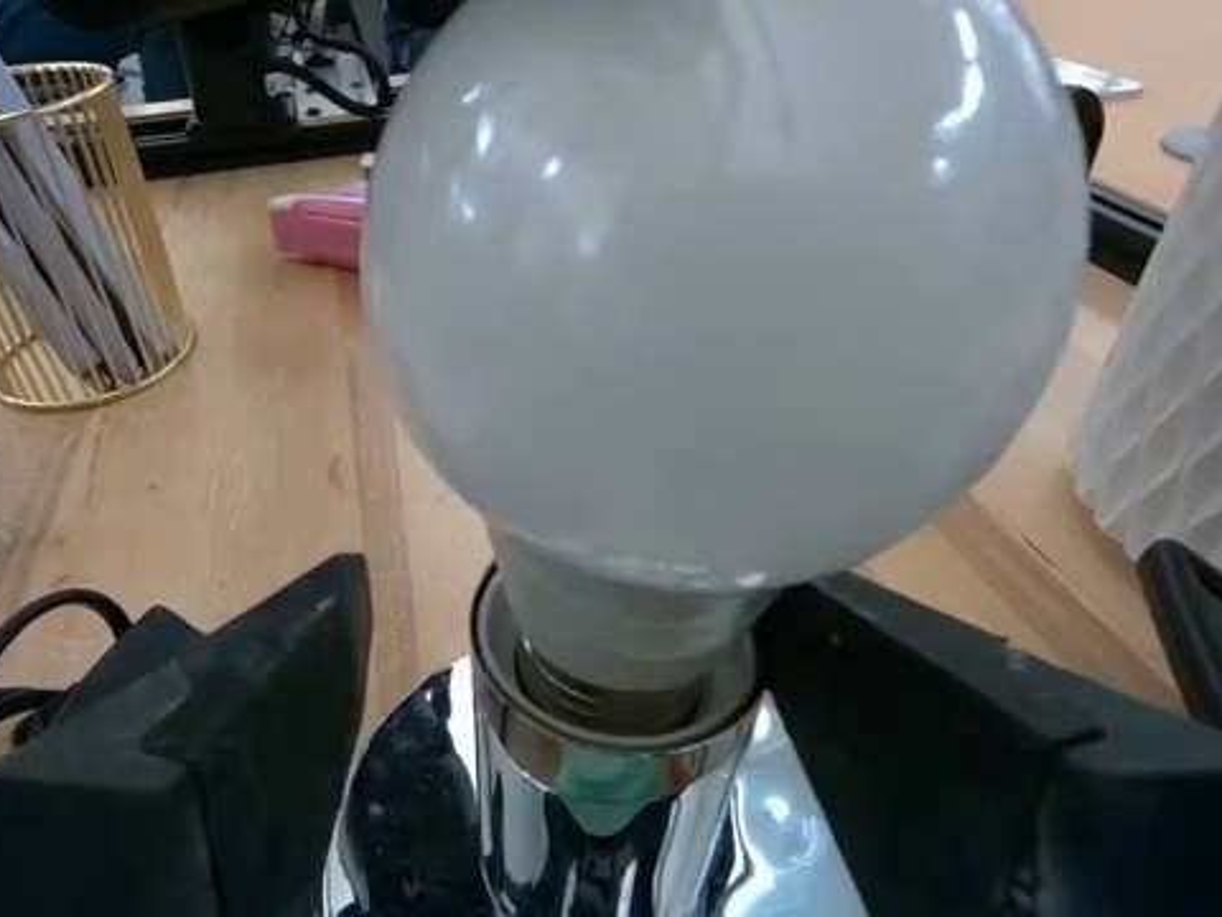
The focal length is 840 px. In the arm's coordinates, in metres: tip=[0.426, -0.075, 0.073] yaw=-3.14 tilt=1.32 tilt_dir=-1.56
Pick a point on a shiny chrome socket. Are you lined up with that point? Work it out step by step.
Shiny chrome socket: at (632, 803)
Spot straight below the gripper: (566, 909)
Error right in the picture ≈ 0.007 m
Error up in the picture ≈ -0.019 m, ignoring height (the point only appears above the landing spot because of the viewpoint)
Picture right, in the arm's axes = (cos(yaw), sin(yaw)) = (cos(-3.14), sin(-3.14)) = (-1.000, -0.002)
Picture up, in the arm's axes = (-sin(yaw), cos(yaw)) = (0.002, -1.000)
Move = error right · picture right + error up · picture up = 0.007 · (-1.000, -0.002) + (-0.019) · (0.002, -1.000) = (-0.007, 0.019) m
Goal = tip + move = (0.426, -0.075) + (-0.007, 0.019) = (0.419, -0.056) m
Distance to move = √((-0.007)² + 0.019²) = 0.02025 m
Lined up (within 0.02 m)? 0.02025 ≥ 0.02, so no
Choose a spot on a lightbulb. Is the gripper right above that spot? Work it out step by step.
Lightbulb: at (721, 304)
Spot straight below the gripper: (566, 909)
Error right in the picture ≈ 0.008 m
Error up in the picture ≈ -0.029 m, ignoring height (the point only appears above the landing spot because of the viewpoint)
Picture right, in the arm's axes = (cos(yaw), sin(yaw)) = (cos(-3.14), sin(-3.14)) = (-1.000, -0.002)
Picture up, in the arm's axes = (-sin(yaw), cos(yaw)) = (0.002, -1.000)
Move = error right · picture right + error up · picture up = 0.008 · (-1.000, -0.002) + (-0.029) · (0.002, -1.000) = (-0.008, 0.029) m
Goal = tip + move = (0.426, -0.075) + (-0.008, 0.029) = (0.418, -0.046) m
Distance to move = √((-0.008)² + 0.029²) = 0.030 m
Lined up (within 0.02 m)? 0.030 ≥ 0.02, so no
